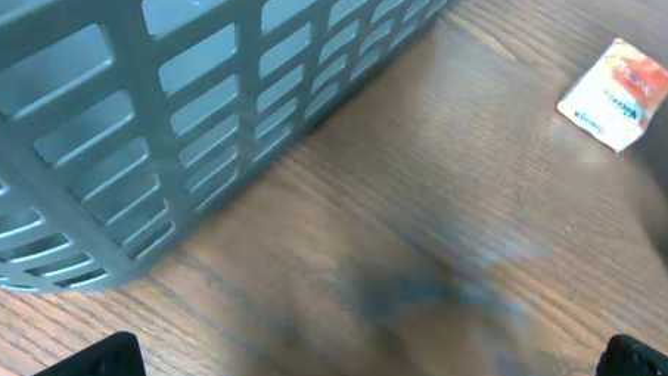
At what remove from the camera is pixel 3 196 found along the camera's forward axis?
0.414 ft

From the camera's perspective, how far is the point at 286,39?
0.18 metres

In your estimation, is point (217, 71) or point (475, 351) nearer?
point (217, 71)

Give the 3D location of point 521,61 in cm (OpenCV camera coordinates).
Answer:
(14.1, -9.5, 35.1)

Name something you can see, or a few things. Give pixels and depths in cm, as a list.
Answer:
- small orange-and-white sachet (615, 92): 31.1 cm
- grey plastic lattice basket (189, 90): 14.9 cm

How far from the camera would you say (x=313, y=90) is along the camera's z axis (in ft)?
0.76

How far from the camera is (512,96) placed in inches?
13.12

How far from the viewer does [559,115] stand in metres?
0.33

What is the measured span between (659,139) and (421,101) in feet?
0.59

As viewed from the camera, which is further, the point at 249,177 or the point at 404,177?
the point at 404,177

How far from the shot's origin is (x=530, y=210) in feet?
0.95

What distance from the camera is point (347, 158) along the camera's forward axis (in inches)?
11.60

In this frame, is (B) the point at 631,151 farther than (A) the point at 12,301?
Yes

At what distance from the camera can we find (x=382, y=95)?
320 millimetres

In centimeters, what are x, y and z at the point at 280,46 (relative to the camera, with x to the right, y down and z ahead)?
(-1.9, -5.2, 17.9)

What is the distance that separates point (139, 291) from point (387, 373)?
0.430ft

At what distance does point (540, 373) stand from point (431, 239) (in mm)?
92

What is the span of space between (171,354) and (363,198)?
130mm
